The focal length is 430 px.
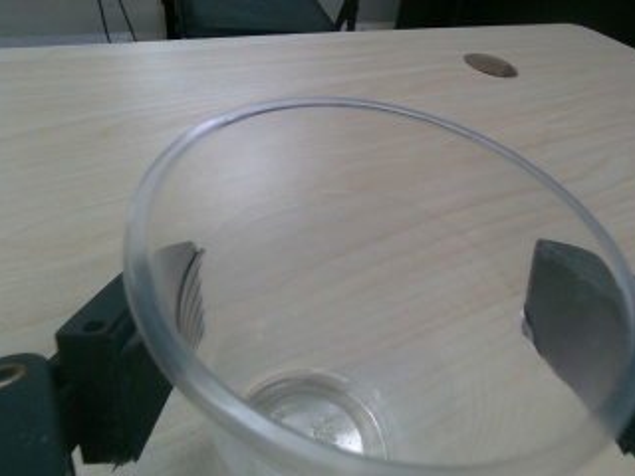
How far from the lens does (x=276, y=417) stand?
0.125m

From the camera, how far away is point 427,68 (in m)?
0.352

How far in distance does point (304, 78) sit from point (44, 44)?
47.11 inches

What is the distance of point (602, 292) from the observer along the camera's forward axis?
7.9 cm

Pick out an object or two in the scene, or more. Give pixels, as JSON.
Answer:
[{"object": "cup", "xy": [378, 298]}]

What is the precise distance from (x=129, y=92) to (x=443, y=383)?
0.766 ft

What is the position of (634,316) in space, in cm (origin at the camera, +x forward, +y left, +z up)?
(6.9, -5.1, -1.3)

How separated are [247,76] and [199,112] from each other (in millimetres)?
59

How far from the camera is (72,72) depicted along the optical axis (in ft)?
0.861

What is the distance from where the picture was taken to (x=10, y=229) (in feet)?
0.561

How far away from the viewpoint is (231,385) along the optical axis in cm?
12.4

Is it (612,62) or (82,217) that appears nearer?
(82,217)

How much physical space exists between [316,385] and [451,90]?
26.6cm

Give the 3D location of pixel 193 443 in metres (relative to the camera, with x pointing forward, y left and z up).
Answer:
(0.124, 0.036, -0.059)

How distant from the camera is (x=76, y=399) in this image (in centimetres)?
6.5

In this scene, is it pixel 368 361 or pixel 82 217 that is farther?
pixel 82 217

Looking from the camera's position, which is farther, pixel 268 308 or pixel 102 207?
pixel 102 207

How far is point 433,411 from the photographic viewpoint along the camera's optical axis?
14.2cm
